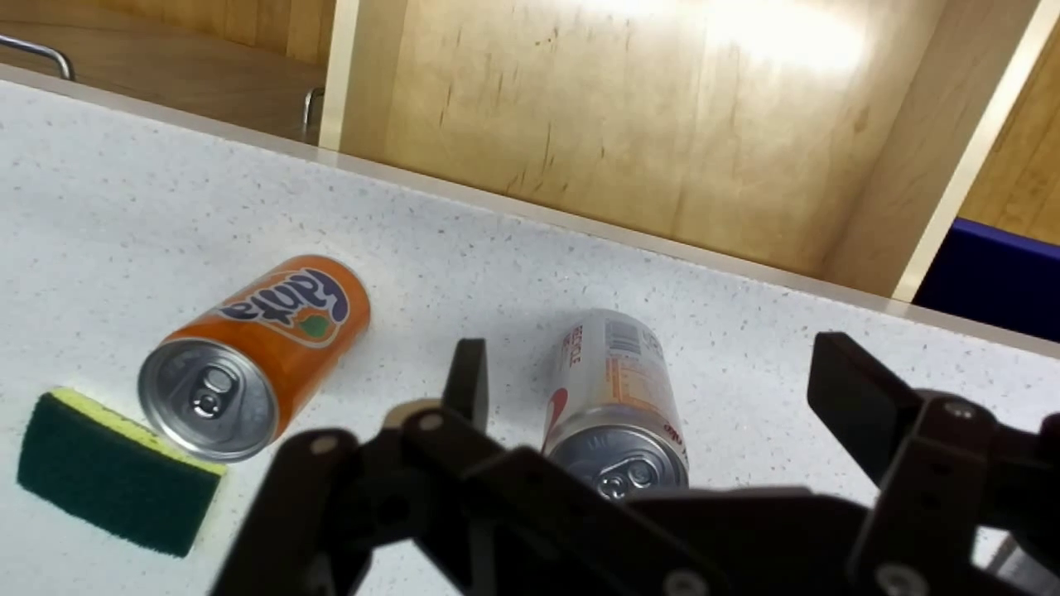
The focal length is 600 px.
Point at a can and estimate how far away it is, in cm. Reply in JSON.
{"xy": [233, 373], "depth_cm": 22.3}
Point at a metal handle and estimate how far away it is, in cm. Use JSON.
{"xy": [12, 42], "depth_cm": 40.8}
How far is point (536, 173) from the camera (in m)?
0.45
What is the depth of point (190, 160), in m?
0.30
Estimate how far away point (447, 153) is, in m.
0.45
